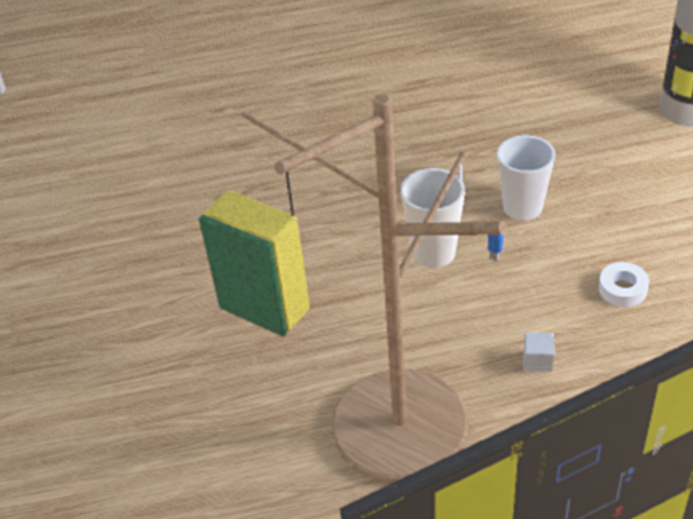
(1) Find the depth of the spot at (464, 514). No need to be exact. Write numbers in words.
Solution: seventy-four centimetres
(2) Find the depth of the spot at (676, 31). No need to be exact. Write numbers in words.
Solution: one hundred fifty-six centimetres
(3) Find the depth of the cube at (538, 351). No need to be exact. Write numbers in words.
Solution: one hundred thirty-one centimetres
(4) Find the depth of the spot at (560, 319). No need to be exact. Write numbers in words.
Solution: one hundred thirty-nine centimetres
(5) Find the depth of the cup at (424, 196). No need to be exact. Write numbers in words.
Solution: one hundred twenty centimetres
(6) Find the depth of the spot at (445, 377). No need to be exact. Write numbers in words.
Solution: one hundred thirty-three centimetres
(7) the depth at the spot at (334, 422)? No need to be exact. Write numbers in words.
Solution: one hundred twenty-eight centimetres
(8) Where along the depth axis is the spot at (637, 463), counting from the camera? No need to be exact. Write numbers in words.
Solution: eighty-one centimetres
